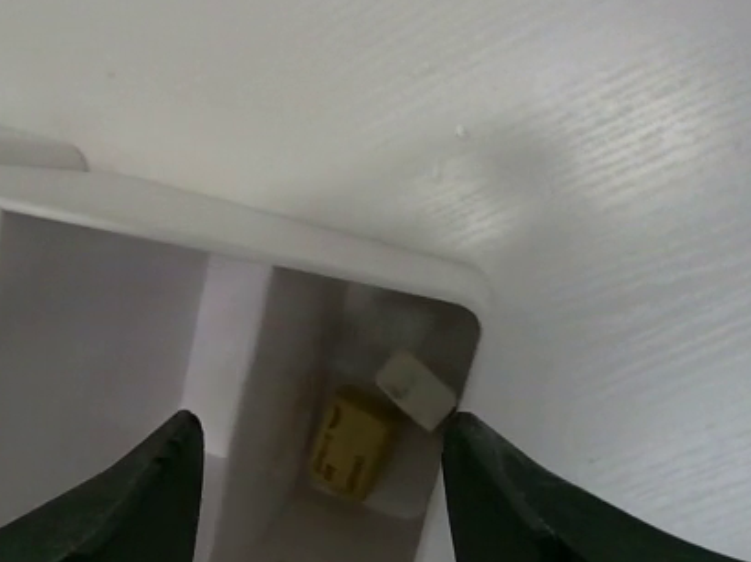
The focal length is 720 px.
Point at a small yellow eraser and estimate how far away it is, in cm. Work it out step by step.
Pixel: (358, 431)
Edge pixels: (337, 492), (369, 397)
Span in the image = √((369 - 337)² + (492 - 397)²) = 100 px
Real span ≈ 3.2 cm
Depth = focal length · real span / span in the image = 720 · 3.2 / 100 = 23.0 cm
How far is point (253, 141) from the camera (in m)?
0.238
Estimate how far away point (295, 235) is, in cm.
19.4
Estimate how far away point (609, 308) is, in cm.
22.1
